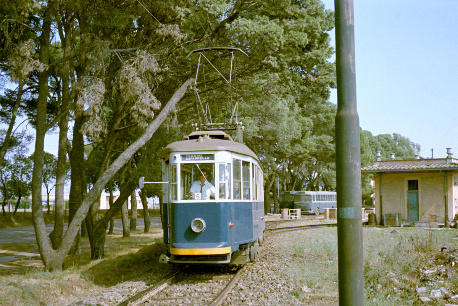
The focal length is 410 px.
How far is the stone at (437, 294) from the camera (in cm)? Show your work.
Endpoints: (429, 294), (442, 294)
Real size ≈ 21.3 cm
Size in the image = 442 − 429 = 13 px
Distance = focal length × real size ÷ size in the image = 410 × 21.3 ÷ 13 = 671.8 cm
